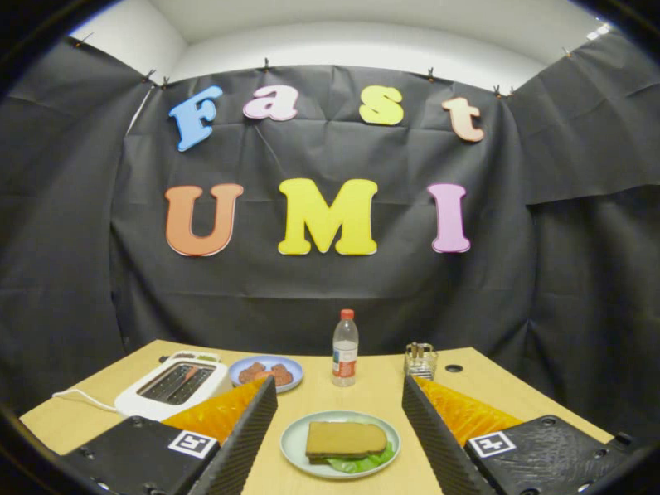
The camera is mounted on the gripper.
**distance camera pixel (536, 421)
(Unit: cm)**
5.3

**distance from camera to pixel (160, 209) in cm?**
90.0

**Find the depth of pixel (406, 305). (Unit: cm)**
95.5

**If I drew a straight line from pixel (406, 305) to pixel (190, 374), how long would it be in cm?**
80.3

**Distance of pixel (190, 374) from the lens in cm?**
34.7

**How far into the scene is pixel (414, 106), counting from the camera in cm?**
99.5

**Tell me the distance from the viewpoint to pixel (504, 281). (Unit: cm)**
93.0

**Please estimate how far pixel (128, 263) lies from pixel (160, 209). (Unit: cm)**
28.2

